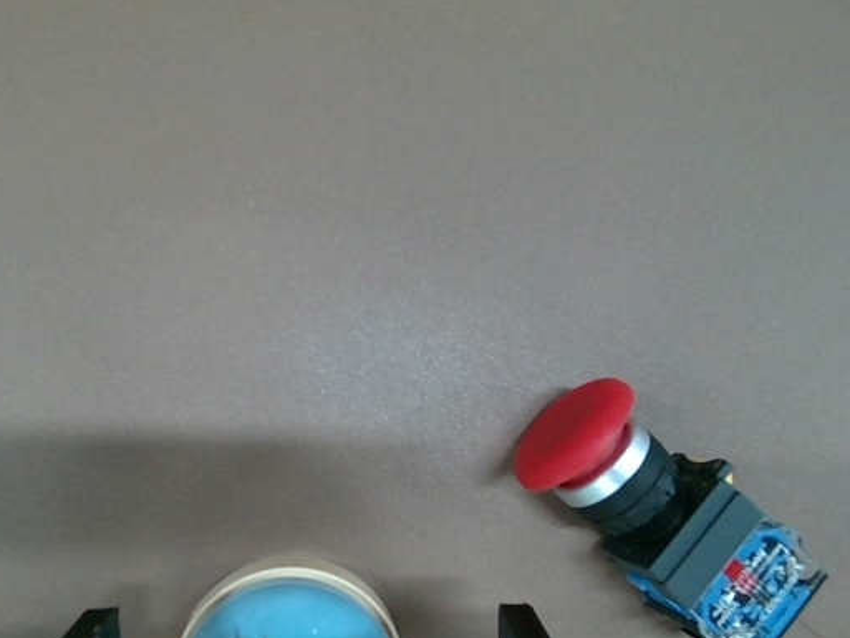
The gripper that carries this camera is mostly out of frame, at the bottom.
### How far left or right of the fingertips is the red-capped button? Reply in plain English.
About 2.6 in right, I think.

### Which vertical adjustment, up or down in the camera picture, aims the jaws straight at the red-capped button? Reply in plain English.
I'd say up.

